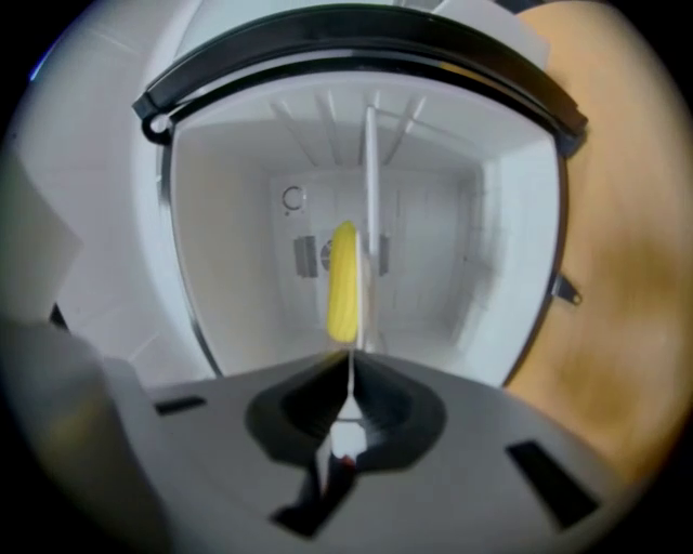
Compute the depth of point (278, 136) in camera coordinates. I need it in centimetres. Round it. 14 cm
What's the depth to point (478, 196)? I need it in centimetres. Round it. 22 cm
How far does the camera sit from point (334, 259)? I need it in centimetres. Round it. 19 cm
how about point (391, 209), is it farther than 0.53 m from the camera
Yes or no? No
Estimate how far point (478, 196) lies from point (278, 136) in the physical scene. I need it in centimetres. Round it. 31 cm
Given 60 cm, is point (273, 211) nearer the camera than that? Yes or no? Yes
